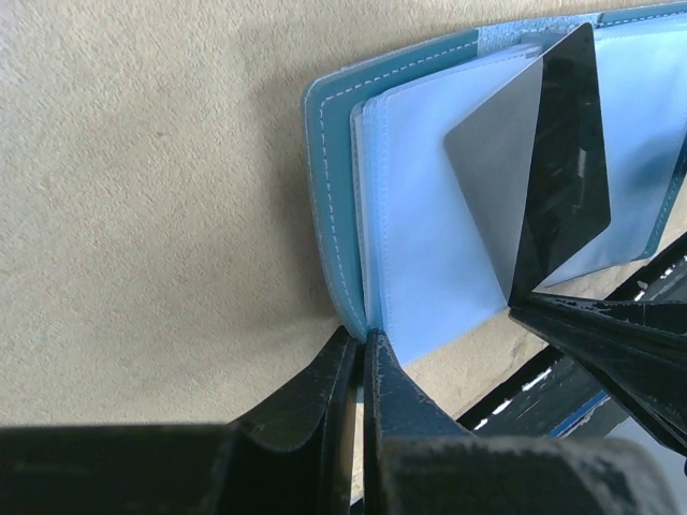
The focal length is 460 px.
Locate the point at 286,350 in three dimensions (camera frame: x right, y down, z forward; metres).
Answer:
(-0.019, 0.031, 0.158)

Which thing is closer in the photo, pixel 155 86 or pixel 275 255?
pixel 155 86

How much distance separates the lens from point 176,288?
131 mm

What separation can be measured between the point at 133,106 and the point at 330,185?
4.6cm

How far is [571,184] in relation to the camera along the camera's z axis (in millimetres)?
147

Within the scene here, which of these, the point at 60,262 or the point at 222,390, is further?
the point at 222,390

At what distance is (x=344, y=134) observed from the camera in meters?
0.11

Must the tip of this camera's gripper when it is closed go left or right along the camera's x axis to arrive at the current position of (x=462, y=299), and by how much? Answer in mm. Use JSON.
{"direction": "right", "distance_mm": 35}

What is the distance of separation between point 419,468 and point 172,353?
0.409ft

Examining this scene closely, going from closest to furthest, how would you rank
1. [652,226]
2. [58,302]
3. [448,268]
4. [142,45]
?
[142,45] < [58,302] < [448,268] < [652,226]

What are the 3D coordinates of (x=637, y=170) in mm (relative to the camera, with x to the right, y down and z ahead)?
(108, -32, 159)

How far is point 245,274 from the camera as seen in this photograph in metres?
0.14

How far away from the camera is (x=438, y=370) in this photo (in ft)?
0.65

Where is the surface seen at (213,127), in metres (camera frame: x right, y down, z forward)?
(-0.031, -0.031, 0.113)

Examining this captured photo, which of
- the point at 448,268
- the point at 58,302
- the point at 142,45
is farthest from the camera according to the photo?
the point at 448,268

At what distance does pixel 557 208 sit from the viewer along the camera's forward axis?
15.1 centimetres

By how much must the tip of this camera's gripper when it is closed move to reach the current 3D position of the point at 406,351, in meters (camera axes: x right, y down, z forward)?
(0.016, 0.007, 0.009)

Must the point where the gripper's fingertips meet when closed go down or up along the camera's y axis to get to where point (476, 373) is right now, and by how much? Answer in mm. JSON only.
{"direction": "down", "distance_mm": 29}

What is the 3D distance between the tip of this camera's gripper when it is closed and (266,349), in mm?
32

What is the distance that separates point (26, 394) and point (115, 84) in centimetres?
8.7

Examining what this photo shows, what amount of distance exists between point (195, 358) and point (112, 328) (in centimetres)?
2.6

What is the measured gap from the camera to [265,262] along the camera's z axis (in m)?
0.14

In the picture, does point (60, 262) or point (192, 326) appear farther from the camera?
point (192, 326)

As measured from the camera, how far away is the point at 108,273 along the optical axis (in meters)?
0.12

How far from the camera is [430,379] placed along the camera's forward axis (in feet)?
0.65

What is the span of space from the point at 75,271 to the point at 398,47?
0.10 m

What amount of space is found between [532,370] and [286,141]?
0.18 m
